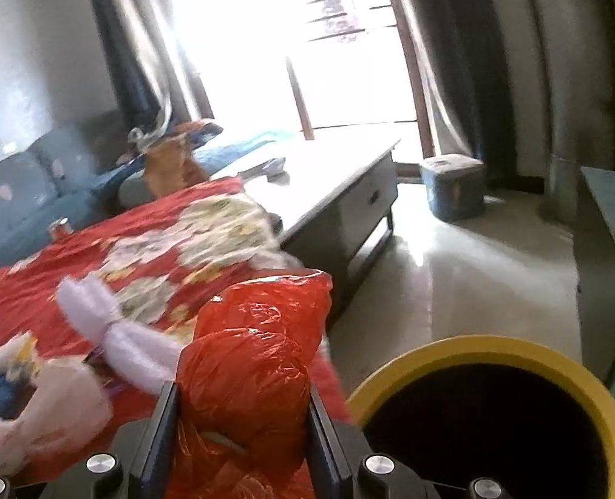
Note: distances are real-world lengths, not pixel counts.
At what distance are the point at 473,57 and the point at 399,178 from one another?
930 millimetres

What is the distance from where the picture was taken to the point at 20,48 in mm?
2173

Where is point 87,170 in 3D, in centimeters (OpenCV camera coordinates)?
(-169.0, -68.2, 252.5)

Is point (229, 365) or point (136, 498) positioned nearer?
point (136, 498)

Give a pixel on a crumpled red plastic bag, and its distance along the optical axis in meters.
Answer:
(249, 388), 0.097 meters

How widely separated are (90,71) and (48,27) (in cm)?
65.5

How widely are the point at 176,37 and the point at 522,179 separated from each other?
252.1cm

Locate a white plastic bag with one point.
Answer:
(31, 424)

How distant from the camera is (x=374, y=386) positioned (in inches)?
12.15

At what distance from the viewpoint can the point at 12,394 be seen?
25.7 centimetres

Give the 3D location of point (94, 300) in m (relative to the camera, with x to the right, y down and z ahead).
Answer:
(-0.176, 0.039, 0.271)

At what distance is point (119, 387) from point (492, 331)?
105.1 cm

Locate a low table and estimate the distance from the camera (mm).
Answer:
(340,194), 1107 mm

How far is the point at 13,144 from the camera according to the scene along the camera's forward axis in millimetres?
2270

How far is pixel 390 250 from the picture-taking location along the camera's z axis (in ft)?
5.042

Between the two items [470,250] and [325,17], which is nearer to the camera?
[470,250]

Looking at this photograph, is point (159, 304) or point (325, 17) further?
point (325, 17)

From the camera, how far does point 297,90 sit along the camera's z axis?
91.55 inches

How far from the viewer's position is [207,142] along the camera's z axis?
6.982 ft

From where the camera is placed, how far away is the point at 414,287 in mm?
1292
